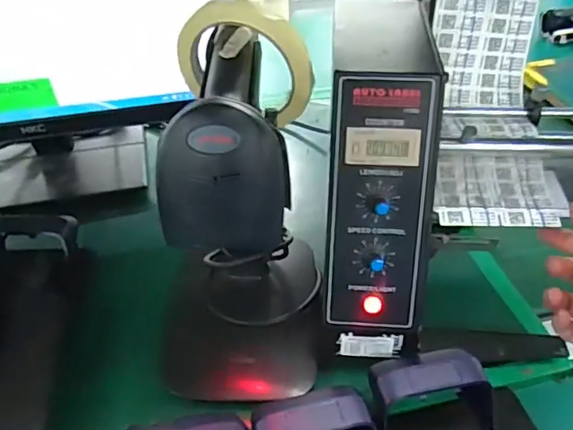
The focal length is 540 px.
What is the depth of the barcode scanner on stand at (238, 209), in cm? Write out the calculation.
Opposite edges: (230, 24), (245, 400)
Physical size ~ 26.7 cm
Size in the image = sqrt((245 - 230)**2 + (400 - 24)**2) = 376 px
Depth = focal length * physical size / size in the image = 540 * 26.7 / 376 = 38.3 cm
